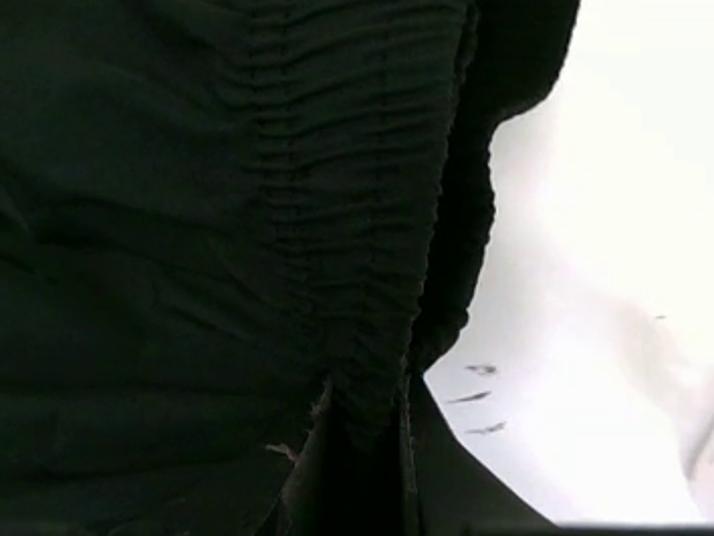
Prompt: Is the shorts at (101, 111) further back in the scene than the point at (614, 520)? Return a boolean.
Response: false

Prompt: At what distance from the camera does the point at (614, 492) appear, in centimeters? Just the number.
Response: 29.9

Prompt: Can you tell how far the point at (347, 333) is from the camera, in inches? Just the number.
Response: 5.3

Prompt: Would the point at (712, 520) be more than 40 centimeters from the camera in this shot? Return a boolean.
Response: false

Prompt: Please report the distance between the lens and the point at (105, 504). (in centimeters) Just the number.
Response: 19.0

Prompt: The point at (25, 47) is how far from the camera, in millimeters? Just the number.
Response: 167

